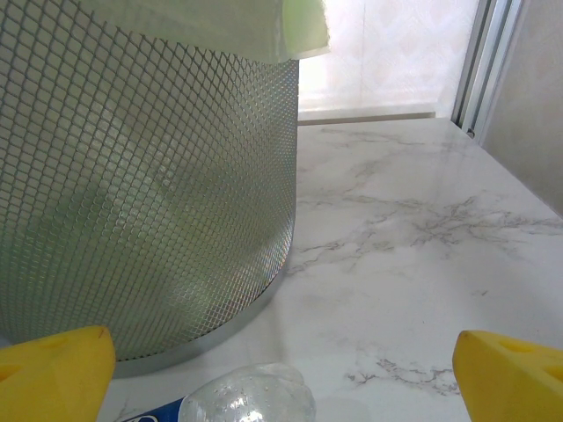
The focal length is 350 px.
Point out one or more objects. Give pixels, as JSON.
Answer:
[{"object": "clear bottle", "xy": [251, 396]}]

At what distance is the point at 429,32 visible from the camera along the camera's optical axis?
0.43 meters

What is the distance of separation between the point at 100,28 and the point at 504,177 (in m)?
0.37

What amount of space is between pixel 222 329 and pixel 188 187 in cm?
10.0

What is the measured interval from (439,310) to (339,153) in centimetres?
22.1

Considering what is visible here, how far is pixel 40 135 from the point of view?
10.2cm

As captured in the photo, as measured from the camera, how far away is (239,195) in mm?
159

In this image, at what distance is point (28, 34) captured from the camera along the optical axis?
0.289 feet

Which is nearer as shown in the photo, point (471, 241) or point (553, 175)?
point (471, 241)

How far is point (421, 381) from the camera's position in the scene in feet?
0.60

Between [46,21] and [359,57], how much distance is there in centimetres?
41.5

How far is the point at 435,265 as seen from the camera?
24.9cm

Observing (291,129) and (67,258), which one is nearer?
(67,258)

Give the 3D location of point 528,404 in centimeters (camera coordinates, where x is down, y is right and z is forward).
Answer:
(3.7, 4.8, 6.7)

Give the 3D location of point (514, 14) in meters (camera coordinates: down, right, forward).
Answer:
(-0.227, 0.265, 0.391)

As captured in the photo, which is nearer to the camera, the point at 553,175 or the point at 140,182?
the point at 140,182

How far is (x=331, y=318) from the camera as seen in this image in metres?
0.22

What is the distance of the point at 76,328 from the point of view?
164mm
